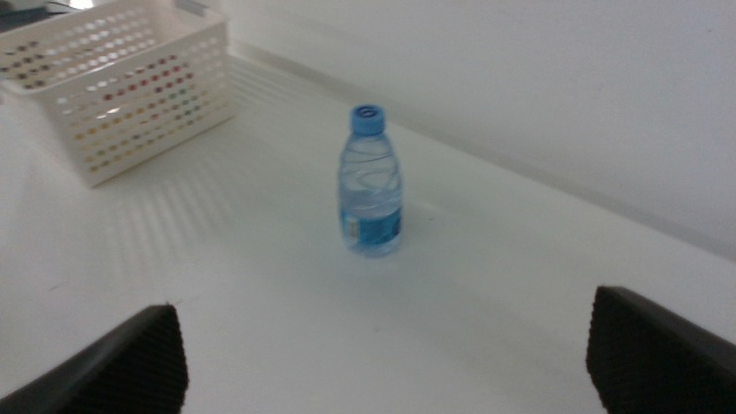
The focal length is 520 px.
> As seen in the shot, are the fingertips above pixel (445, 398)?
yes
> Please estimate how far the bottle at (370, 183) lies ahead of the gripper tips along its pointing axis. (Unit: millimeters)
384
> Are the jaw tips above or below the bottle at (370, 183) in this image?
below
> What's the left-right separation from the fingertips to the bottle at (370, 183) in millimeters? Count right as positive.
-3
